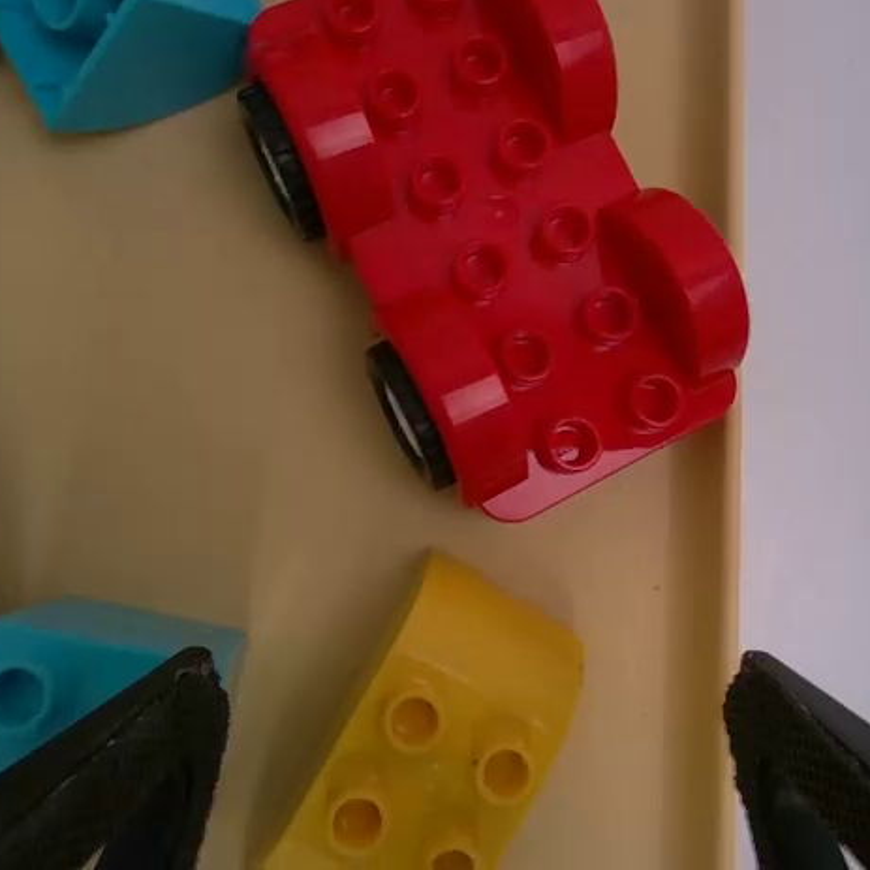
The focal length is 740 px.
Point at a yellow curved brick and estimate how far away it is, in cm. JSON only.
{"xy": [444, 722], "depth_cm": 11.2}
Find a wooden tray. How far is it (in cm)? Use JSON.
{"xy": [716, 534], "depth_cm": 14.1}
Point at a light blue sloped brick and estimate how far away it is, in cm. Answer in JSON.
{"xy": [87, 683], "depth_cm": 9.7}
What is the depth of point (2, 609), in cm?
12.5
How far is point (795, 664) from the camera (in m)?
0.146
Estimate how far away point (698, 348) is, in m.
0.121
